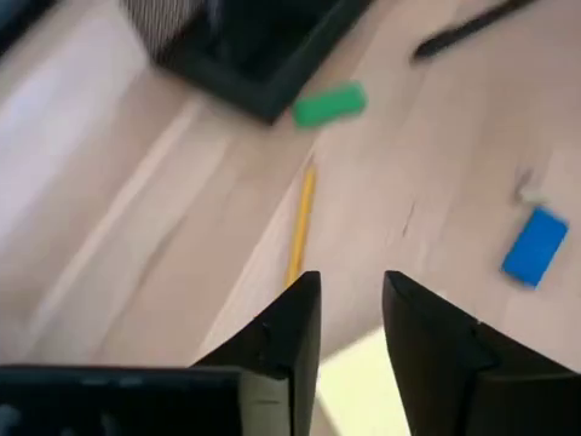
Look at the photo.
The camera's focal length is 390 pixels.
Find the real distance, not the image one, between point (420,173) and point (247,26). About 6.2 inches
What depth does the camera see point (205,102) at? About 10.6 inches
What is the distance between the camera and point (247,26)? About 10.8 inches
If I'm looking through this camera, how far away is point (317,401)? About 7.6 inches
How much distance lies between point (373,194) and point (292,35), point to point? About 5.4 inches
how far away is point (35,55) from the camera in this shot About 11.4 inches
